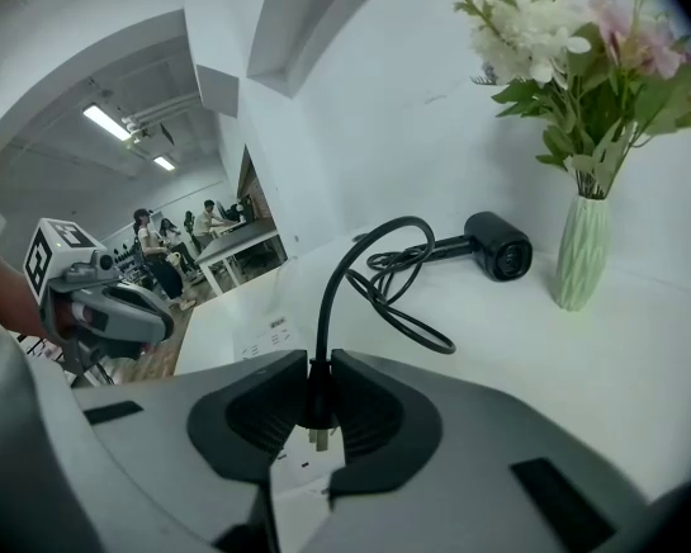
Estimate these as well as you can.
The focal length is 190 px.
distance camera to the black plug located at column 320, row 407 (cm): 10.2
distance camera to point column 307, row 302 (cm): 34.8
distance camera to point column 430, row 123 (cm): 30.9
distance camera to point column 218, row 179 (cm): 410.8
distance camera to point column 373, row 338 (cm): 24.1
